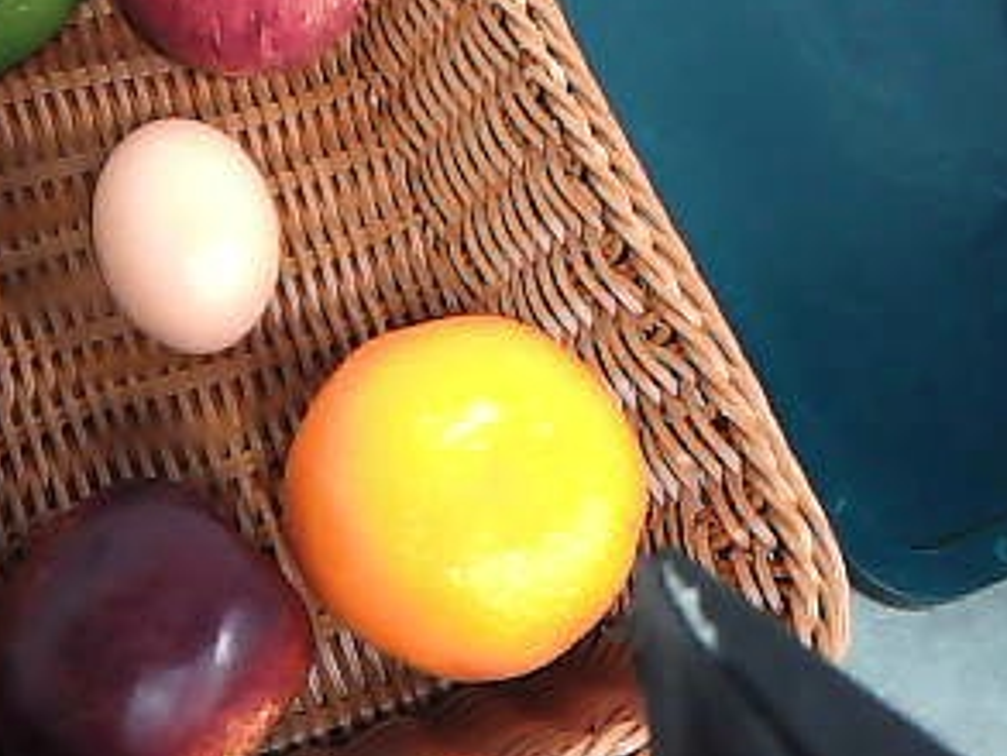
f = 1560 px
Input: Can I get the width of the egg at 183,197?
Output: roughly 4.3 cm
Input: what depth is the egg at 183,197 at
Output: roughly 36.2 cm
